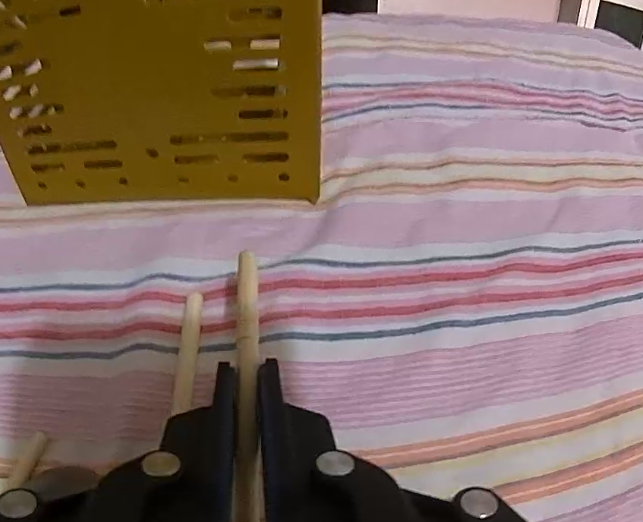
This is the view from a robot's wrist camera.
[request] Between the spot at (x=146, y=146) and the spot at (x=477, y=318), what's the distance? [mm]
[reply] Approx. 150 millimeters.
[request] how much deeper in the frame is the spot at (x=316, y=213) than the spot at (x=192, y=378)
[mm]
[reply] Approx. 58 millimeters.
[request] What is the depth value of the spot at (x=146, y=146)? [mm]
[reply] Approx. 185 millimeters.
